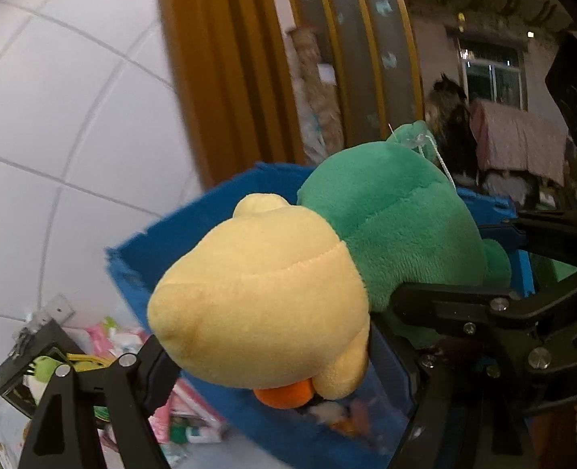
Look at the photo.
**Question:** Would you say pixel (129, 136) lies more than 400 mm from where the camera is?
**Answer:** yes

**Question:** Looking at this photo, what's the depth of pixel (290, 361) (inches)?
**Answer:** 2.9 in

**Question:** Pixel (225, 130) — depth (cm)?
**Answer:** 71.7 cm

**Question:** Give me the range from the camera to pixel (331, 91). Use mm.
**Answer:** 1024 mm

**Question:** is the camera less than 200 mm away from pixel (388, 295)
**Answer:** yes

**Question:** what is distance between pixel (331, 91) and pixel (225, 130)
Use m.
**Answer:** 0.617 m

